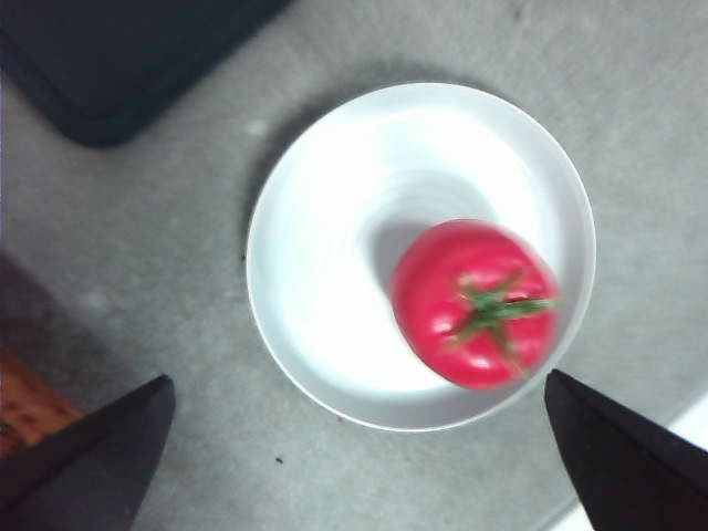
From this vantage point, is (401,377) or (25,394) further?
(401,377)

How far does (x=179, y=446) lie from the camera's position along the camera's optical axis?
29.5cm

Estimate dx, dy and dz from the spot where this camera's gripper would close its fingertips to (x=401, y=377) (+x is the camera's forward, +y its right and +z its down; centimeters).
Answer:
(17.4, 2.2, 3.7)

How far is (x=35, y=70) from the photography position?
244 millimetres

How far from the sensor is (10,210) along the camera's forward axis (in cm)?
26.0

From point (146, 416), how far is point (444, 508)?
0.263 metres

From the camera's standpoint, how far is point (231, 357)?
0.288 m

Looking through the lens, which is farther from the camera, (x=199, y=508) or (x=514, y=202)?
(x=199, y=508)

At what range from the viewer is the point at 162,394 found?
11.6cm

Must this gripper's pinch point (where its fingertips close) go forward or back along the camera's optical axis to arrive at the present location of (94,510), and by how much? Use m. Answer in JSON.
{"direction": "back", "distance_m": 0.031}

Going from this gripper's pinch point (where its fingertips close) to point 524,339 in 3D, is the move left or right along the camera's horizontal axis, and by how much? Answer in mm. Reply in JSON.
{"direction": "right", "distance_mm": 72}

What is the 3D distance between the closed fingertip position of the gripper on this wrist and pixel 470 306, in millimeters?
113

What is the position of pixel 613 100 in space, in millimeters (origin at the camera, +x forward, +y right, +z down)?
(280, 139, -92)

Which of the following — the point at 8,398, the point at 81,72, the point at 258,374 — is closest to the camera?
the point at 8,398

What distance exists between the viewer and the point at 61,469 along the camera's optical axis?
3.27 inches

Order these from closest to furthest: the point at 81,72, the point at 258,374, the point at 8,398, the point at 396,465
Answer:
the point at 8,398
the point at 81,72
the point at 258,374
the point at 396,465

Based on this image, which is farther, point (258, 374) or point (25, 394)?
point (258, 374)

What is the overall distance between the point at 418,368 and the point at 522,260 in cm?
10.4

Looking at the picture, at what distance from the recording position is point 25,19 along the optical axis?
239mm

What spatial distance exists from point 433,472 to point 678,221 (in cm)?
21.2

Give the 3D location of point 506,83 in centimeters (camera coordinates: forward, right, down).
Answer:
(27.1, 7.7, -9.8)

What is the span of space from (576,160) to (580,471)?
0.220 m

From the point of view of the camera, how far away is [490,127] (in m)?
0.266

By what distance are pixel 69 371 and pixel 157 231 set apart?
0.093 m

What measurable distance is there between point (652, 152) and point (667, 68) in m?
0.046

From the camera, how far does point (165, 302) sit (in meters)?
0.278

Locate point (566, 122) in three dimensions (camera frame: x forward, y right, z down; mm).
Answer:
(279, 113, -80)
